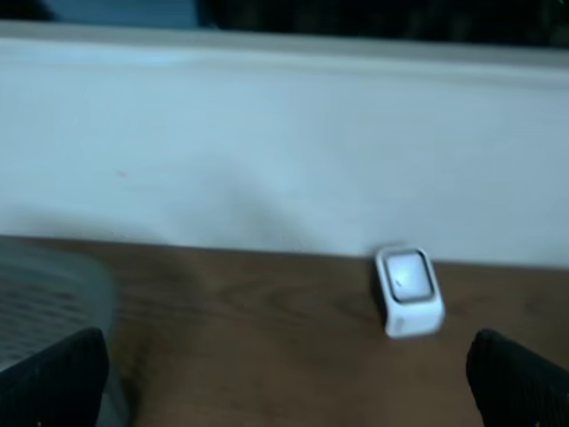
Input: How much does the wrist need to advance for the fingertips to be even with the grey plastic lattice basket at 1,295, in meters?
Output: about 0.257 m
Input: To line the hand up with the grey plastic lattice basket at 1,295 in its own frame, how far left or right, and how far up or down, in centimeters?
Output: left by 30.4 cm and down by 18.7 cm
